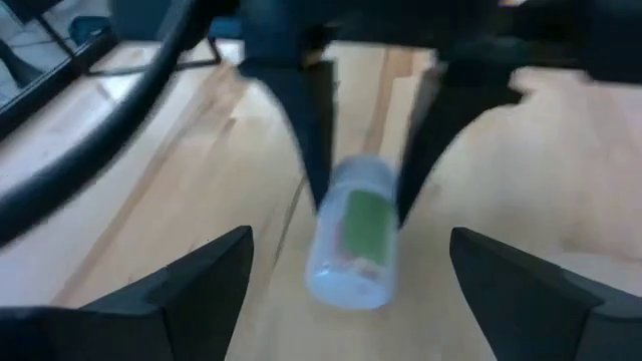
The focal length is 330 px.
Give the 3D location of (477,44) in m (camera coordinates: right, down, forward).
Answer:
(0.051, -0.046, 0.107)

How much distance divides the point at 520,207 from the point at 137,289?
165 mm

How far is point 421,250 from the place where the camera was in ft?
0.515

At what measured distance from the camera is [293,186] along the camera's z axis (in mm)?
204

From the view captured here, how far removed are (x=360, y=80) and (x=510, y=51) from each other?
16.3 centimetres

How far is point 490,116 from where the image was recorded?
0.204 m

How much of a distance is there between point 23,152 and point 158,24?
315 mm

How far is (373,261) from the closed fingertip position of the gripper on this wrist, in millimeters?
12

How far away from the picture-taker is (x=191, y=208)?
0.212 metres

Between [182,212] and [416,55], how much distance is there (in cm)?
21.7

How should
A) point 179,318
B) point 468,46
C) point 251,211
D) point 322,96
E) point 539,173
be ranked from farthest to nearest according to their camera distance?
point 251,211 → point 539,173 → point 322,96 → point 468,46 → point 179,318

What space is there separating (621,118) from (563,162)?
48 mm

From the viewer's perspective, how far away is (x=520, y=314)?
74 millimetres

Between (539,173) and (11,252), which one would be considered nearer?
(539,173)

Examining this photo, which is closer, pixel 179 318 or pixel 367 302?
pixel 179 318

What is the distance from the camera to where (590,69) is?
92 mm

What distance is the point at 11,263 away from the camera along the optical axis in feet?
0.710

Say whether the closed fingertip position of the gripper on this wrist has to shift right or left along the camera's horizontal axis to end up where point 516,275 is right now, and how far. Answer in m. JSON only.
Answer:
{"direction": "right", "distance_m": 0.035}

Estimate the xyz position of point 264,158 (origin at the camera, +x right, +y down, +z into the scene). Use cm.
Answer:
(-4.1, -1.7, 22.6)

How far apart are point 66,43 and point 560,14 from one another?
1.642ft

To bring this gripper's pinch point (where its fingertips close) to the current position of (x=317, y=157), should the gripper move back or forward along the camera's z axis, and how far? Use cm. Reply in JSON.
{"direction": "forward", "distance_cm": 2.7}

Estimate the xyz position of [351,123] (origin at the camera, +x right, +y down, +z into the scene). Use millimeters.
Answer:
(20, -42, 230)

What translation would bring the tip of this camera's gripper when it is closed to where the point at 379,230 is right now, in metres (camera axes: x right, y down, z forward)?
(0.011, -0.001, 0.014)

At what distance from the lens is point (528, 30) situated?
0.349 ft

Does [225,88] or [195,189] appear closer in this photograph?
[195,189]

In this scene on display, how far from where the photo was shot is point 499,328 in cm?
8.2

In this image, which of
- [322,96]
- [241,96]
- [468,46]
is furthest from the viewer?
[241,96]
